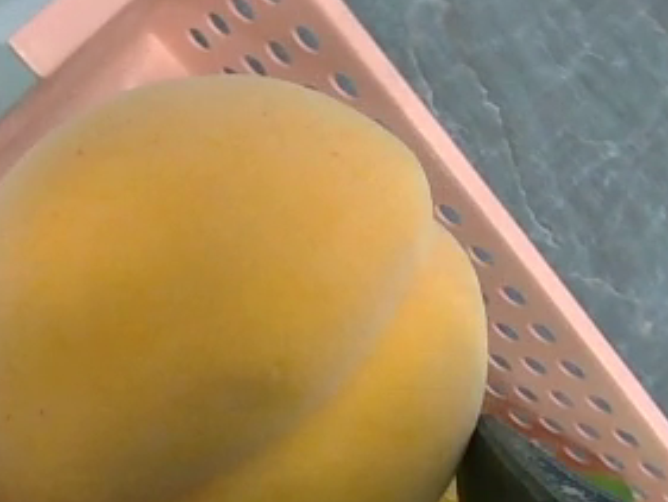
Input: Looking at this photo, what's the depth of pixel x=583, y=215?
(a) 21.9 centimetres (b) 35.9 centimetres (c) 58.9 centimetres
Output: (b) 35.9 centimetres
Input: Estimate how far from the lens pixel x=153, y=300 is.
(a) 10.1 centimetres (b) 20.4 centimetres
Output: (a) 10.1 centimetres
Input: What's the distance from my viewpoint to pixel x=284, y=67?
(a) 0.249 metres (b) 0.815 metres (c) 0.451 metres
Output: (a) 0.249 metres
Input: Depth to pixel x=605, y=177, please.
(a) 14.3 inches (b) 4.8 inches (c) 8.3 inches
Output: (a) 14.3 inches
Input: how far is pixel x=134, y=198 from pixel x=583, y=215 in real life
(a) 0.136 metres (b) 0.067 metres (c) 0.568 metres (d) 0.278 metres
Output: (d) 0.278 metres
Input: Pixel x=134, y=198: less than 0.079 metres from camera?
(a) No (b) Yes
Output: (a) No
